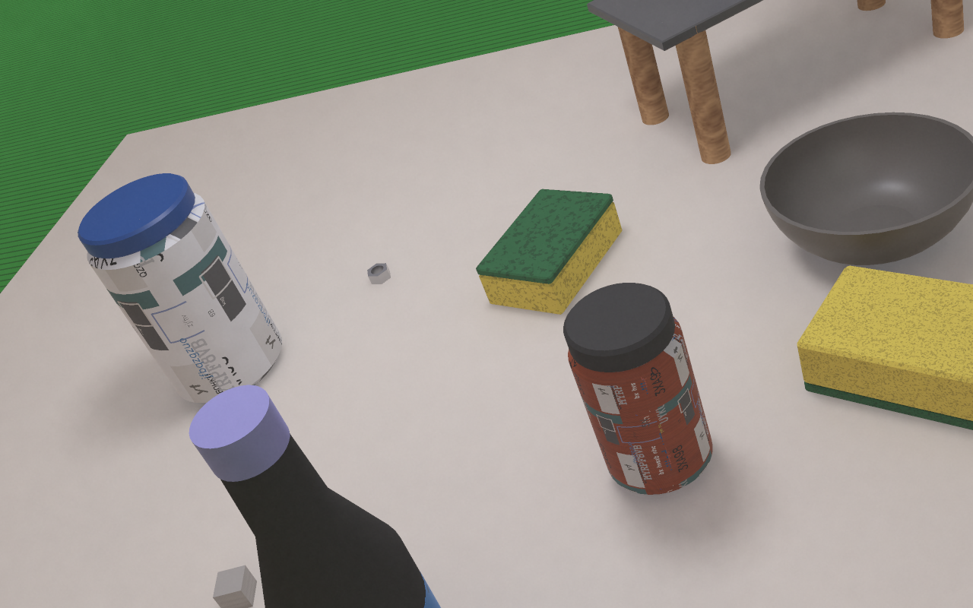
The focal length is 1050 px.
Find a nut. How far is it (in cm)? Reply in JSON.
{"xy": [378, 273], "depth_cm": 82.2}
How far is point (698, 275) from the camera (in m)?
0.71
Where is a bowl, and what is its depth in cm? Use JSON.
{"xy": [871, 186], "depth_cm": 71.1}
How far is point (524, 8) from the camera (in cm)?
323.0
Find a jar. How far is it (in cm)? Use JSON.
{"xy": [638, 387], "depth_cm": 52.2}
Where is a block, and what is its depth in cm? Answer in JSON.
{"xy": [235, 588], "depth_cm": 60.2}
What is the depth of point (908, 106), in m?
0.79
